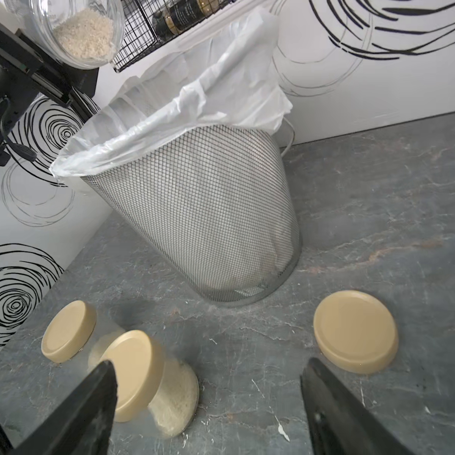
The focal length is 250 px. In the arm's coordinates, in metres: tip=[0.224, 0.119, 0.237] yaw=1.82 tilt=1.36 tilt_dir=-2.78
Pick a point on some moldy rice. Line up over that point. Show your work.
Moldy rice: pixel (90, 35)
Spot straight below the gripper: below the image
Error right in the image: about -0.075 m
Error up in the image: about 0.270 m
Image right, in the arm's axes = (cos(yaw), sin(yaw)) = (cos(1.82), sin(1.82)) = (-0.247, 0.969)
Image up, in the arm's axes = (-sin(yaw), cos(yaw)) = (-0.969, -0.247)
Move = error right * image right + error up * image up = -0.075 * (-0.247, 0.969) + 0.270 * (-0.969, -0.247) = (-0.243, -0.139) m
Target = tip + move = (0.224, 0.119) + (-0.243, -0.139) = (-0.019, -0.020) m
Distance to move = sqrt((-0.243)^2 + (-0.139)^2) = 0.280 m
Lined up to begin with (within 0.02 m)? 0.280 >= 0.02, so no
